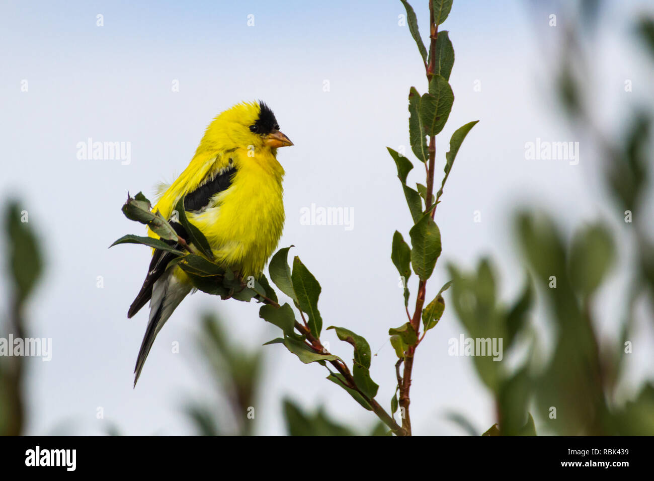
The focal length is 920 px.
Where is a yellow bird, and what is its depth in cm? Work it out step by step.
Pixel: (222, 207)
Opposite edges: (135, 384), (270, 111)
Apparent span = √((270 - 135)² + (384 - 111)²) = 305 px
Actual span ≈ 11.8 cm
Distance from the camera = focal length · actual span / apparent span = 920 · 11.8 / 305 = 35.6 cm
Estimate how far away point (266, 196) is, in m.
0.356
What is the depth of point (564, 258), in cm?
19.3
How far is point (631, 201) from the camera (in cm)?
19.2
